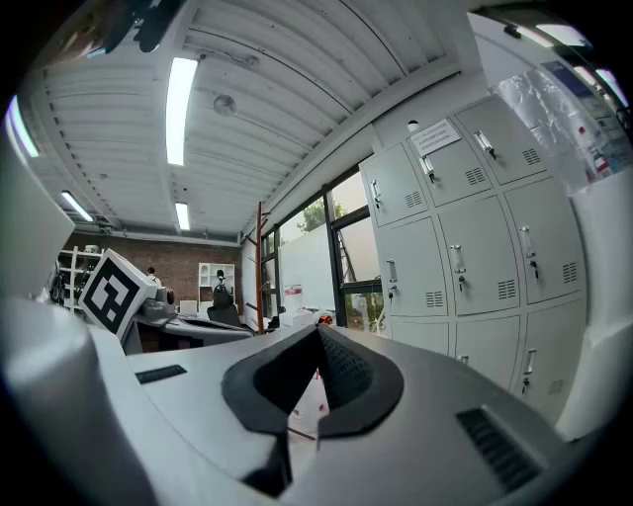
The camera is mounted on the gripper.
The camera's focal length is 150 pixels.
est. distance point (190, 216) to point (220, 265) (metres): 1.54
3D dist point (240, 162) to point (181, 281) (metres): 3.56
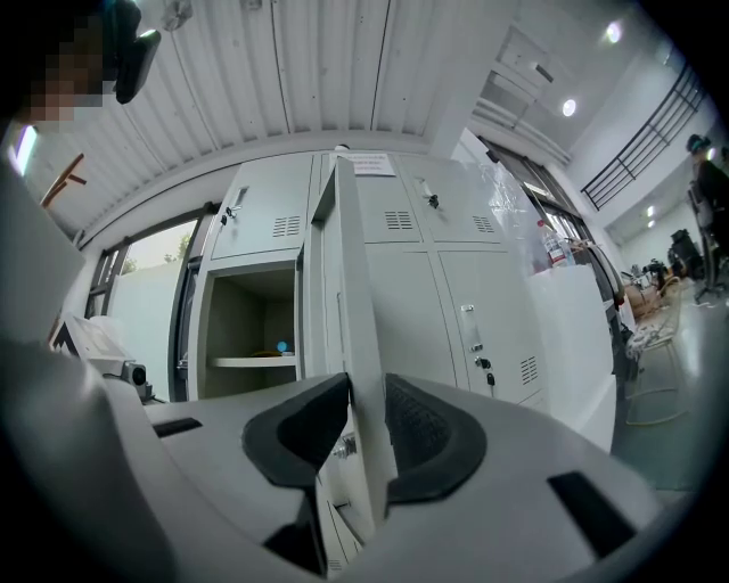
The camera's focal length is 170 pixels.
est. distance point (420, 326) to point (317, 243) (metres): 0.25
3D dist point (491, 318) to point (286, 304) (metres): 0.76
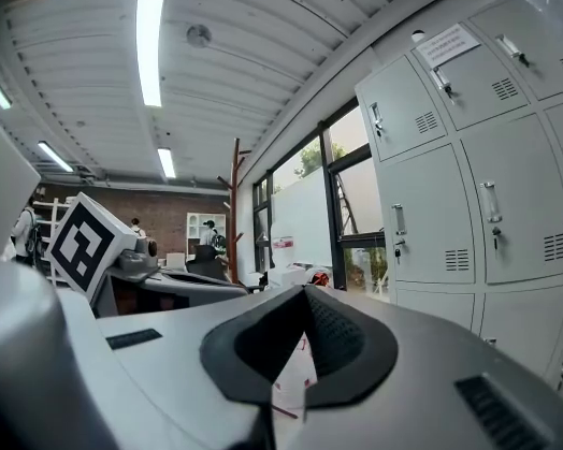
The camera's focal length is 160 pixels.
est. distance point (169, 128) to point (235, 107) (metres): 1.20
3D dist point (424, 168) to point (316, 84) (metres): 1.56
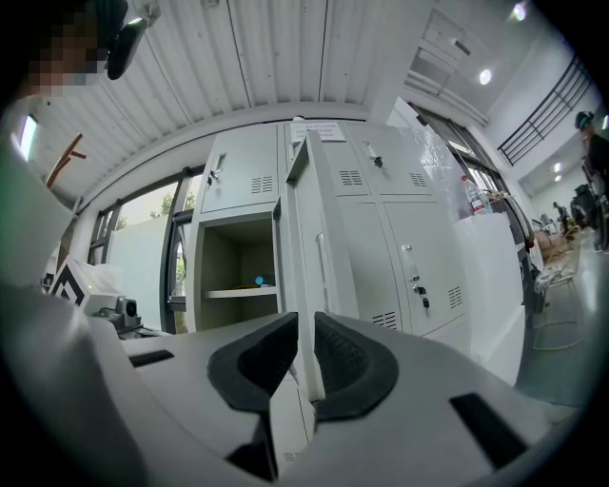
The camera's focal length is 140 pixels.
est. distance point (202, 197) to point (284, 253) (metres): 0.35
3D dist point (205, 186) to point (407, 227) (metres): 0.69
